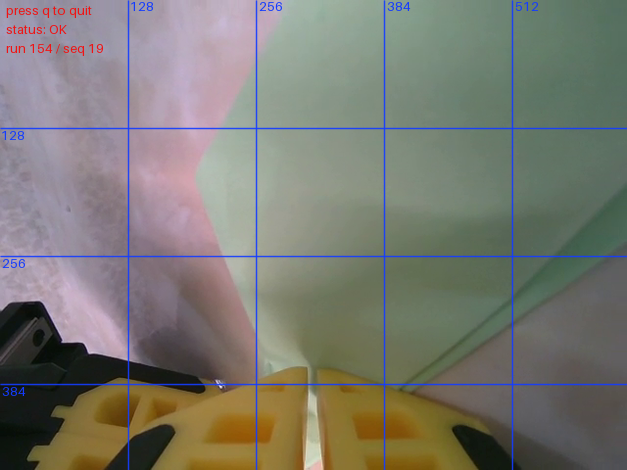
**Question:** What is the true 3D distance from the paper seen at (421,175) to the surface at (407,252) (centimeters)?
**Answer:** approx. 1.3 centimetres

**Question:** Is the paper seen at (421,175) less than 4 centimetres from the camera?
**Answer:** no

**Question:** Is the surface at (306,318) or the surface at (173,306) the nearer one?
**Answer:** the surface at (306,318)

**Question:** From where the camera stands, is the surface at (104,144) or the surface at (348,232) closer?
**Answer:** the surface at (348,232)

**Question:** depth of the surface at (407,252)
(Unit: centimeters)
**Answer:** approx. 6.6 centimetres

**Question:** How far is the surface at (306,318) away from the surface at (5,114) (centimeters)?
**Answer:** approx. 20.9 centimetres

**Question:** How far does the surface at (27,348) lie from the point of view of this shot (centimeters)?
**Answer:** approx. 12.6 centimetres

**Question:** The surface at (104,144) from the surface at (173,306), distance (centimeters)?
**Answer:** approx. 6.1 centimetres

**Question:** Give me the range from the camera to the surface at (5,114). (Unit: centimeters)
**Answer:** approx. 19.7 centimetres

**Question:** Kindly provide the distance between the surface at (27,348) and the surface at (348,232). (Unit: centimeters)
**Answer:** approx. 12.0 centimetres

